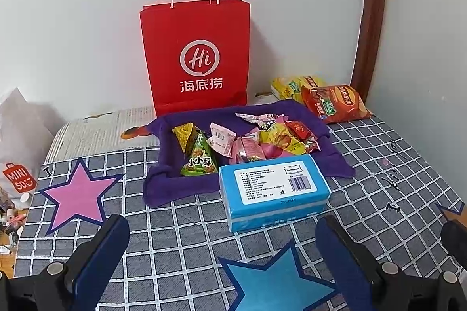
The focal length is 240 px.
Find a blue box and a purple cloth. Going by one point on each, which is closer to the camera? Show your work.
Blue box: at (260, 193), depth ≈ 33.3 cm
Purple cloth: at (163, 184), depth ≈ 37.9 cm
Compare the depths: 33.3 < 37.9
Closer: blue box
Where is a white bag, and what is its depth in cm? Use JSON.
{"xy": [18, 154], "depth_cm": 44.8}
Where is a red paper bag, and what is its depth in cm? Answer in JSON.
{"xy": [194, 43], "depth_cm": 46.4}
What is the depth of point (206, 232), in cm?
34.6
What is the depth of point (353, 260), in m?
0.073
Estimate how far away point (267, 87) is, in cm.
71.6
